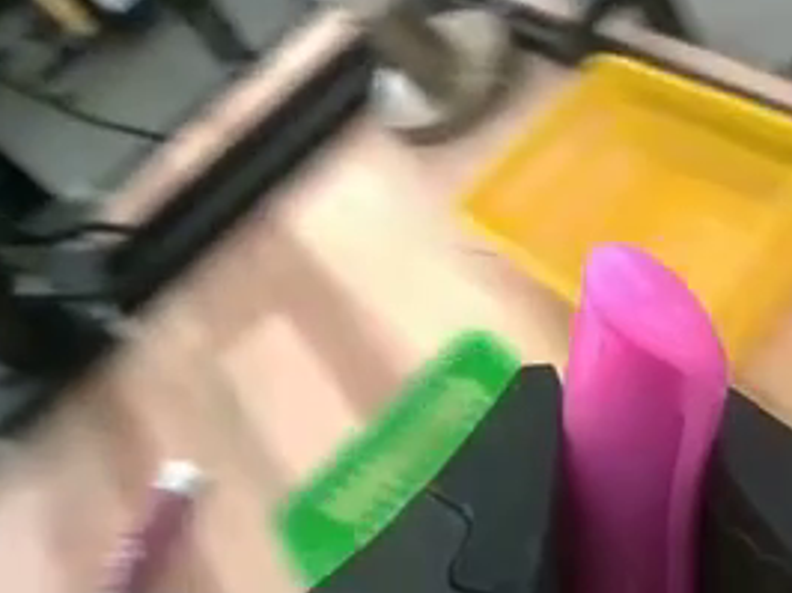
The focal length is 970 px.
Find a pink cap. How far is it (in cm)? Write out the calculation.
Position in the image: (644, 397)
Endpoints: (565, 437), (706, 458)
Size in the image = √((706 − 565)² + (458 − 437)²) = 143 px
Physical size ≈ 1.2 cm
Distance from the camera = focal length × physical size ÷ size in the image = 970 × 1.2 ÷ 143 = 8.1 cm
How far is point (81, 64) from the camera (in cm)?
318.6
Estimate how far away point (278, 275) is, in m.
0.58
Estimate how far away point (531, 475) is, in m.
0.08
